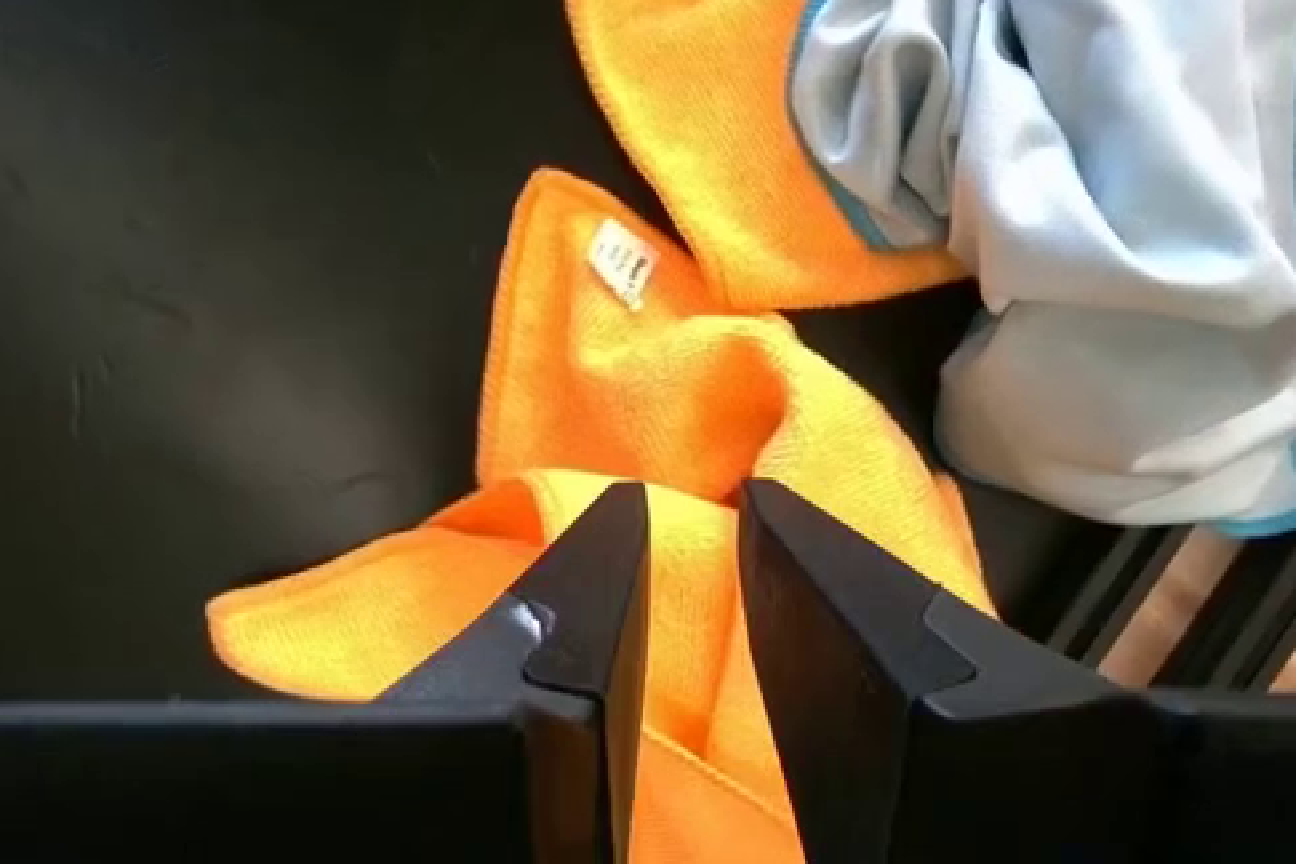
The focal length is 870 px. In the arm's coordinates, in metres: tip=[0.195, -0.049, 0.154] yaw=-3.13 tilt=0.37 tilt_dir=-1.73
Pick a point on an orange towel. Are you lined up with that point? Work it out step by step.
Orange towel: pixel (689, 524)
Spot straight below the gripper: (643, 452)
Gap right in the image ≈ 0.012 m
Gap up in the image ≈ -0.018 m
Image right, in the arm's axes = (cos(yaw), sin(yaw)) = (cos(-3.13), sin(-3.13)) = (-1.000, -0.012)
Image up, in the arm's axes = (-sin(yaw), cos(yaw)) = (0.012, -1.000)
Move = gap right · image right + gap up · image up = 0.012 · (-1.000, -0.012) + (-0.018) · (0.012, -1.000) = (-0.012, 0.018) m
Target = tip + move = (0.195, -0.049) + (-0.012, 0.018) = (0.183, -0.031) m
Length of the move = √((-0.012)² + 0.018²) = 0.022 m
Lined up (within 0.02 m)? 0.022 ≥ 0.02, so no
